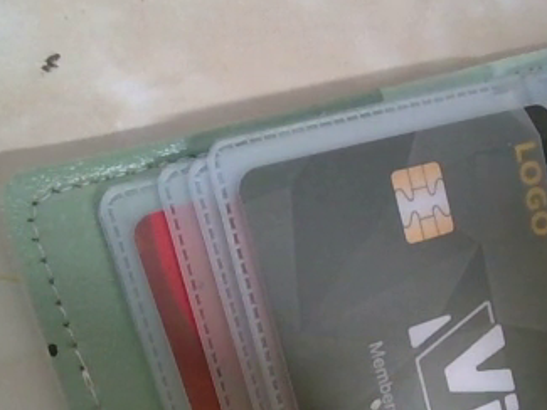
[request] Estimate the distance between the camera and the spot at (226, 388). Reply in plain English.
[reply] 4 inches or so.
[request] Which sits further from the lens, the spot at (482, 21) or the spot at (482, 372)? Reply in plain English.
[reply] Farther: the spot at (482, 21)
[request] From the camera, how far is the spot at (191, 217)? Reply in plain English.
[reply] It's 4 inches away.
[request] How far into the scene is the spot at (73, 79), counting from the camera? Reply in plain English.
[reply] I'd estimate 4 inches.
